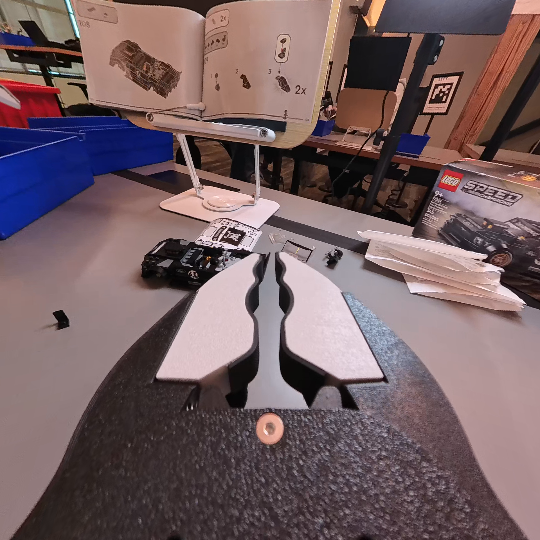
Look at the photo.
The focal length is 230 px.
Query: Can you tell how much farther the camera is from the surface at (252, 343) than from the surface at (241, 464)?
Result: About 0.029 m.
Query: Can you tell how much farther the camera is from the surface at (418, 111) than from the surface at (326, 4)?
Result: About 1.903 m.
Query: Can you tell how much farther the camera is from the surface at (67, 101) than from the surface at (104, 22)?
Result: About 3.079 m.
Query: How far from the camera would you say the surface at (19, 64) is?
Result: Close to 3.337 m.
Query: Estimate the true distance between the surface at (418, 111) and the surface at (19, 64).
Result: Around 5.462 m, point to point.
